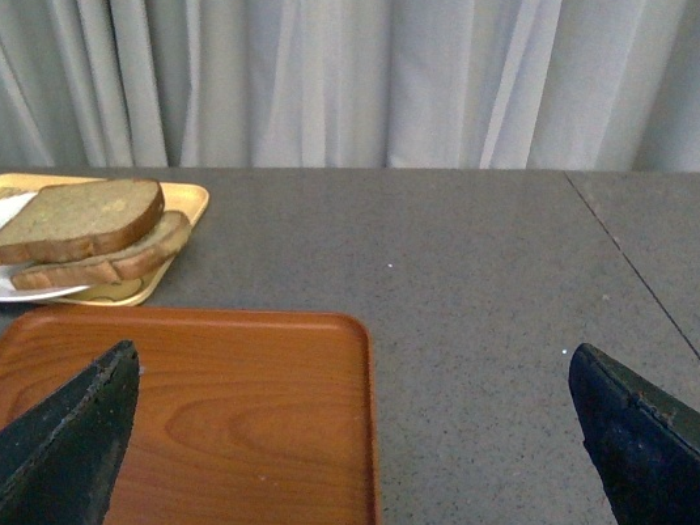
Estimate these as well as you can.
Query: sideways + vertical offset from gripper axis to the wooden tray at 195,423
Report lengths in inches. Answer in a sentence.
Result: The in-plane displacement from the gripper axis to the wooden tray at 195,423 amounts to 3.5 inches left and 8.8 inches down.
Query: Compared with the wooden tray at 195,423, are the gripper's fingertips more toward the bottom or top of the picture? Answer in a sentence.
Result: The gripper's fingertips are closer to the top edge than the wooden tray at 195,423.
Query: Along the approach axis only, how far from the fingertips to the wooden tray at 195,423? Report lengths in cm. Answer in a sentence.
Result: Only counting the approach direction, the wooden tray at 195,423 is forward of the fingertip plane by 17.4 centimetres.
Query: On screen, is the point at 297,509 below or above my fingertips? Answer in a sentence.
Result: The point at 297,509 appears below the fingertips in the 2D image.
